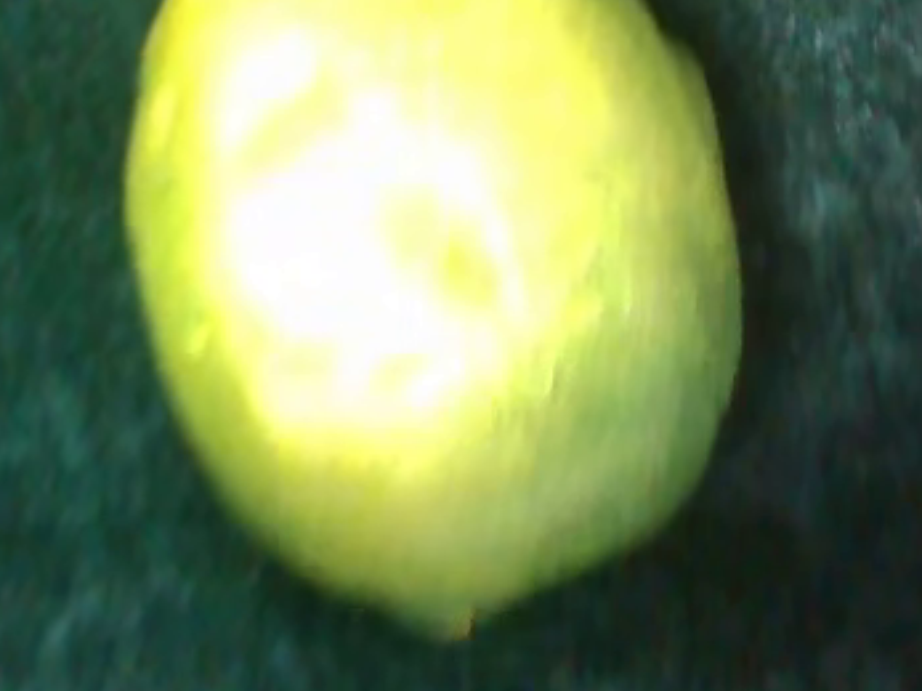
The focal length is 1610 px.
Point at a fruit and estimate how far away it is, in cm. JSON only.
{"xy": [431, 219], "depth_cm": 14.6}
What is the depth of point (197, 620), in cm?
21.7
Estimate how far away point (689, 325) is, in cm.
15.4
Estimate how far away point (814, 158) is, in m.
0.202
